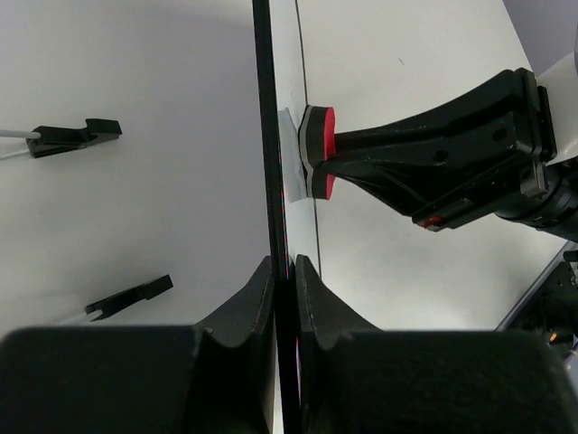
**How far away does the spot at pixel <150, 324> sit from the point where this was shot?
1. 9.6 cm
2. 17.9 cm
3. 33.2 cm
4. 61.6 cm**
3. 33.2 cm

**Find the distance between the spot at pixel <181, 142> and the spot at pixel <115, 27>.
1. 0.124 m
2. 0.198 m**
1. 0.124 m

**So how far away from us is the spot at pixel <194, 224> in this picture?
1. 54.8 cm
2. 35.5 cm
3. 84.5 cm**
2. 35.5 cm

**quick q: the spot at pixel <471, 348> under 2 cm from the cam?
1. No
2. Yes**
1. No

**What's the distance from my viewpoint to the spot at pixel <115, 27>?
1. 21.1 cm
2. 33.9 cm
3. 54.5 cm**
2. 33.9 cm

